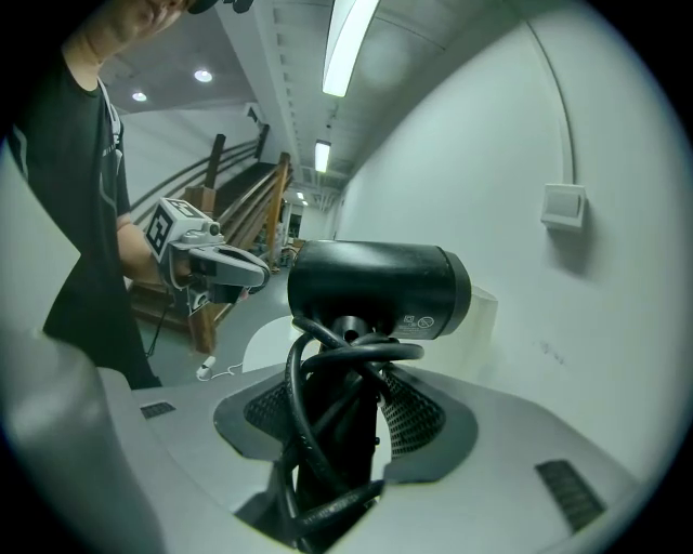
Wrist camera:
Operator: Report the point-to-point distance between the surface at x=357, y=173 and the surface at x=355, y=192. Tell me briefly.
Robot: Estimated: 0.37 meters.
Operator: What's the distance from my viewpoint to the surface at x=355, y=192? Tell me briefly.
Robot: 2.18 meters, roughly.
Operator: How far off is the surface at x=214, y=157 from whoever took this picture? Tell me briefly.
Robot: The surface at x=214, y=157 sits about 1.90 meters away.
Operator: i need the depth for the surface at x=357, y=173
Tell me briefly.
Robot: I'd estimate 2.24 meters.
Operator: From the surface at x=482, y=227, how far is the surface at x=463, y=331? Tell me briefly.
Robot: I get 0.32 meters.
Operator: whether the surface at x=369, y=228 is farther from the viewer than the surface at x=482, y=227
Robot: yep
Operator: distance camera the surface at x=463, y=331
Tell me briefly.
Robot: Depth: 0.24 meters.
